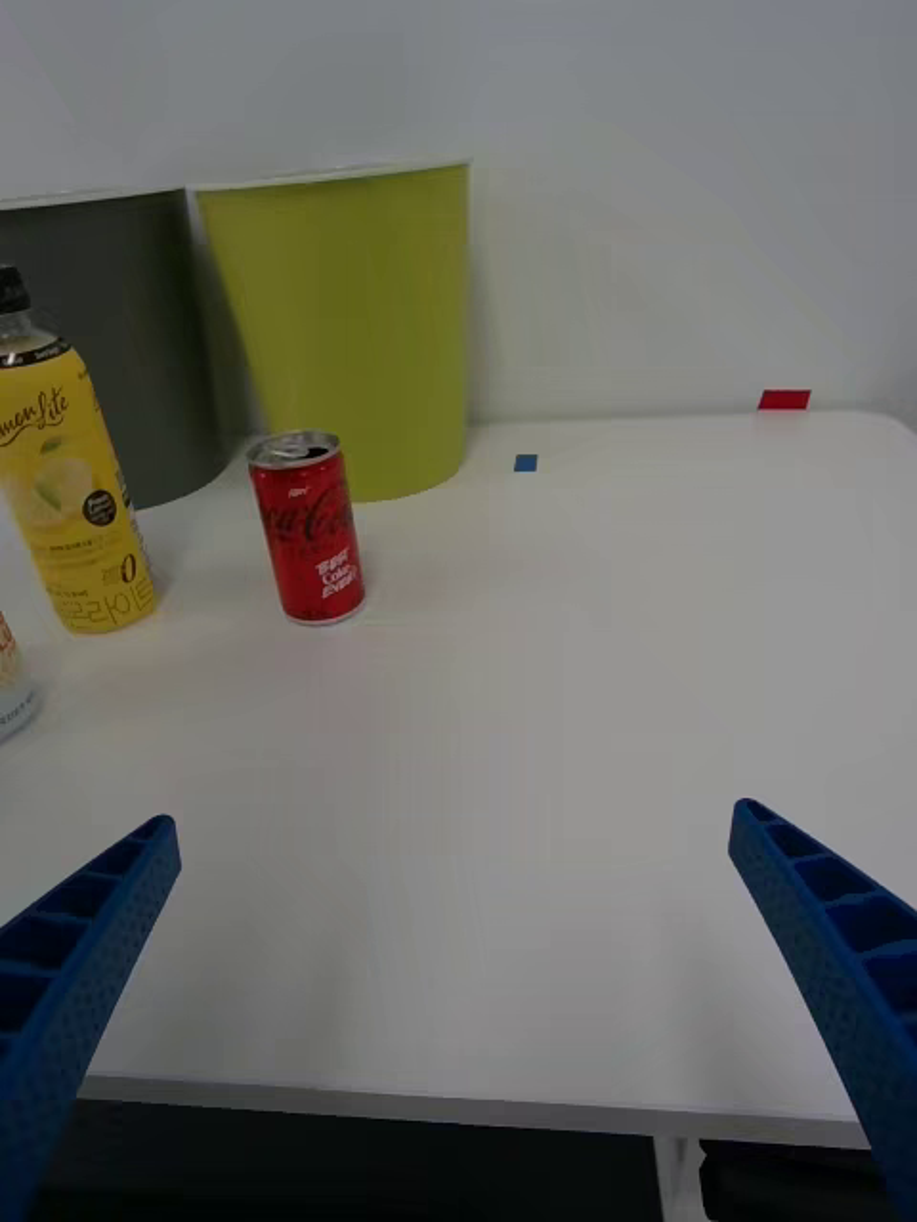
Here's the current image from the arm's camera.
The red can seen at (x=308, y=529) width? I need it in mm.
Best guess: 50 mm.

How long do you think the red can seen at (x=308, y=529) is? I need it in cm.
About 11.2 cm, I think.

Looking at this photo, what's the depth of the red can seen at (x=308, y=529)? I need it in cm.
I'd estimate 41.4 cm.

